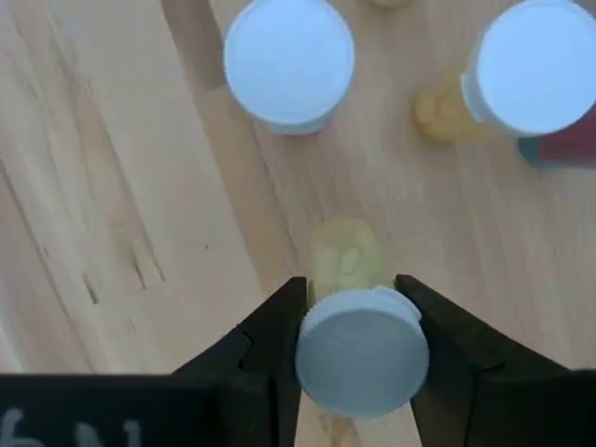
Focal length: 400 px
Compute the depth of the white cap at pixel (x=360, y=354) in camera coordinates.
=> ~0.08 m.
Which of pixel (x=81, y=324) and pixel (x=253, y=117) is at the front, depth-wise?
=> Pixel (x=253, y=117).
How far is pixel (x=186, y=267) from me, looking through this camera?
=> ~0.20 m.
